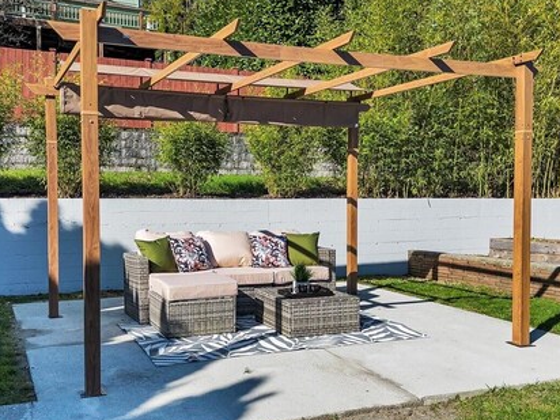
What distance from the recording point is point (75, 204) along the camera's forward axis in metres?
6.68

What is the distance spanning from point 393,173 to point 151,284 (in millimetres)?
5081

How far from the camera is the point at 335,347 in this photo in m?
4.34

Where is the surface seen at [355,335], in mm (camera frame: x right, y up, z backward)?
(606, -1016, -4701)

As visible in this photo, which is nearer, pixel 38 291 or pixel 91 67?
pixel 91 67

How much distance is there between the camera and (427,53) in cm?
411

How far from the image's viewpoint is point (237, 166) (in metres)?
10.9

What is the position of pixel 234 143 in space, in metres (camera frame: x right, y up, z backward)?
(-0.86, 1.24, -10.72)

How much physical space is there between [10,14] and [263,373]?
1301cm

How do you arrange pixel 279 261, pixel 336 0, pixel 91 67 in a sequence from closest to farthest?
1. pixel 91 67
2. pixel 279 261
3. pixel 336 0

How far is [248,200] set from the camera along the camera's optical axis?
7.58m

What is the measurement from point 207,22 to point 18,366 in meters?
17.4

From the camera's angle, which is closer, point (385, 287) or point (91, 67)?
point (91, 67)

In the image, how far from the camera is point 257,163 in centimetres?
958

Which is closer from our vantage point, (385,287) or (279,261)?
(279,261)

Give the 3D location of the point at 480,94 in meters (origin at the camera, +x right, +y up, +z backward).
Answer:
(2.90, 1.68, -8.64)

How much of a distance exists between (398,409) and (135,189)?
6050 mm

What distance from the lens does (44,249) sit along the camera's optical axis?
649 cm

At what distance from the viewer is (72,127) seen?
23.7ft

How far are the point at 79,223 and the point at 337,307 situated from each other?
3578mm

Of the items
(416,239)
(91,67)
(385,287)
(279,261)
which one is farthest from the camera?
(416,239)

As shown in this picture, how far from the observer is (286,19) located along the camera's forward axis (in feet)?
53.6

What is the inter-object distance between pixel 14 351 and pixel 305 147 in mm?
5464
